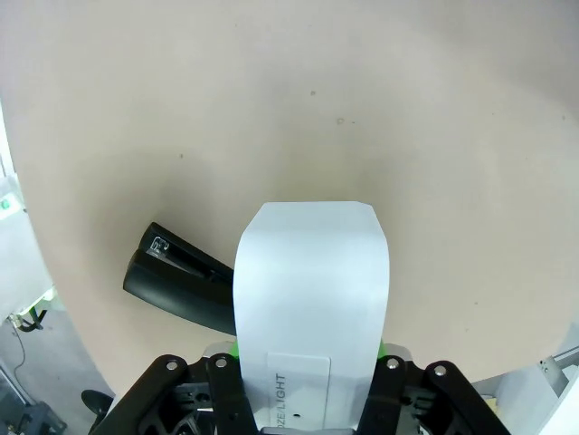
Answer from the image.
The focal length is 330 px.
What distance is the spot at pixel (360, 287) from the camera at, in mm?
~92 millimetres
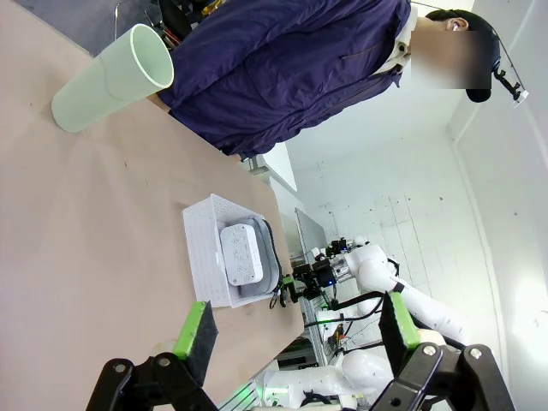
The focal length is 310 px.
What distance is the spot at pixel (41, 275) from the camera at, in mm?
~266 millimetres
